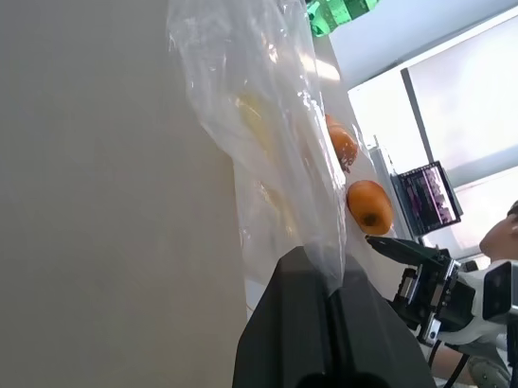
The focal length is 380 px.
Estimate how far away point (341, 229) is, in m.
0.081
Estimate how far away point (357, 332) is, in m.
0.065
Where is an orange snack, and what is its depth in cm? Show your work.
Pixel: (369, 204)
Endpoints: (353, 216), (388, 199)
Apparent size = √((388 − 353)² + (216 − 199)²) = 39 px
Actual size ≈ 5.1 cm
Distance = focal length × actual size / apparent size = 380 × 5.1 / 39 = 49.7 cm
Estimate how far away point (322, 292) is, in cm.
7.5
